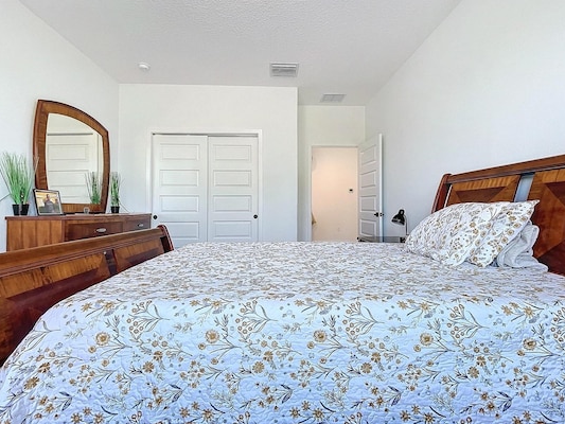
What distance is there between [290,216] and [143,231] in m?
2.55

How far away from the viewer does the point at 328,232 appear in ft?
22.7

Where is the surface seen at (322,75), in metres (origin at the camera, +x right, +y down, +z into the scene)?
(0.51, -1.72, 3.71)

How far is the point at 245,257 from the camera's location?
166cm

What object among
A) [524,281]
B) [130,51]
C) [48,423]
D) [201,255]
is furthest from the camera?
[130,51]

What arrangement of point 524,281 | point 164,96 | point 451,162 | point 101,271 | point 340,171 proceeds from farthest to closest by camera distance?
point 340,171 → point 164,96 → point 451,162 → point 101,271 → point 524,281

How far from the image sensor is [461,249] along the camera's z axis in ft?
4.60

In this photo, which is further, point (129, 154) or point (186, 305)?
point (129, 154)

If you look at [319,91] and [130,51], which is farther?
[319,91]

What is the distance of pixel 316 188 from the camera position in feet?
22.7

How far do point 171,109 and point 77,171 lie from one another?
1446mm

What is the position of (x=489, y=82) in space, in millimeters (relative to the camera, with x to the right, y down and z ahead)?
(1433, -900, 2017)

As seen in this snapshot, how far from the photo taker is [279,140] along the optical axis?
13.7 feet

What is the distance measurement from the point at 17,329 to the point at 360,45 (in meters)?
3.33

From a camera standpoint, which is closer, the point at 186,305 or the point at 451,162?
the point at 186,305

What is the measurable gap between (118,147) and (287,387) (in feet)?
13.7

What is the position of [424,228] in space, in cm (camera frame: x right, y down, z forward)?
(87, 10, 182)

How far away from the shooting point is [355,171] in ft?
22.4

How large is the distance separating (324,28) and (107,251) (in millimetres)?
2571

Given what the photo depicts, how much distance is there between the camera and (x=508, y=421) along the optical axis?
33.1 inches

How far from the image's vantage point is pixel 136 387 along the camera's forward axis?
0.83m

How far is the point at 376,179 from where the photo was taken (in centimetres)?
405

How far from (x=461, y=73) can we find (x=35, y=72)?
3.66 meters
